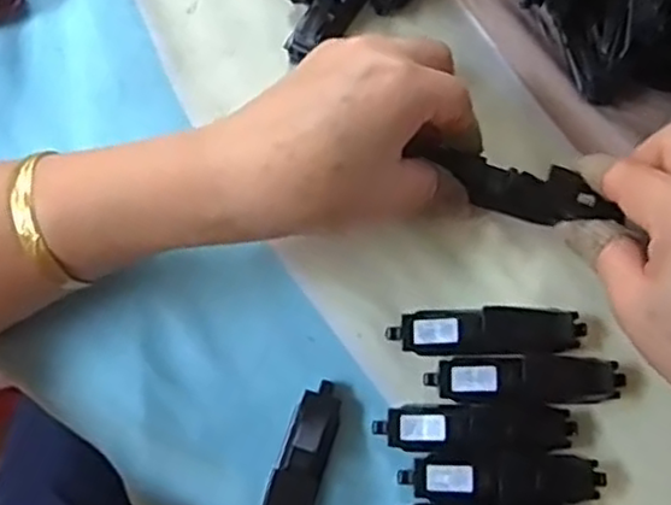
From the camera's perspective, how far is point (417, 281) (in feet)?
1.134

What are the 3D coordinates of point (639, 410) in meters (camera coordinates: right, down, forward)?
(0.128, 0.067, 0.328)

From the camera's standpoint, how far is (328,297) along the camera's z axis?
0.344 m

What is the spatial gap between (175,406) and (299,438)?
0.178 feet

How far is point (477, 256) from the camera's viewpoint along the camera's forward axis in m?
0.345

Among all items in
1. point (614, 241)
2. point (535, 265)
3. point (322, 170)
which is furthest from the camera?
point (535, 265)

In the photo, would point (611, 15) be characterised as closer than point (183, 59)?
Yes

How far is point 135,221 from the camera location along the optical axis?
11.09 inches

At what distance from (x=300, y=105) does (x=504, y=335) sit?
4.90 inches

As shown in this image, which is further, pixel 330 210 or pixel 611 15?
pixel 611 15

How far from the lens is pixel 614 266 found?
0.305 m

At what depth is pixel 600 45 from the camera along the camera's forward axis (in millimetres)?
338

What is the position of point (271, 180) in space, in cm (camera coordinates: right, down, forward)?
(-2.2, -2.5, 27.7)

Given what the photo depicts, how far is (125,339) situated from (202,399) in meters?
0.041

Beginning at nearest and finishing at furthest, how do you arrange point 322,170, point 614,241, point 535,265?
1. point 322,170
2. point 614,241
3. point 535,265

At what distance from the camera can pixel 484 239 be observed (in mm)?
346

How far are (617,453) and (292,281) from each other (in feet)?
0.511

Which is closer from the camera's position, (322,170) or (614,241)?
(322,170)

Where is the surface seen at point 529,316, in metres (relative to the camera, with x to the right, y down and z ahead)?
(0.081, 0.027, 0.326)

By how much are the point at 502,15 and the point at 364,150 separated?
0.137 m

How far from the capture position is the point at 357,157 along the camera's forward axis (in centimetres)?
28.3

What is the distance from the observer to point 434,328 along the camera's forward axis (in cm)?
32.5

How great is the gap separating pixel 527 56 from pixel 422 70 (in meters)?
0.106
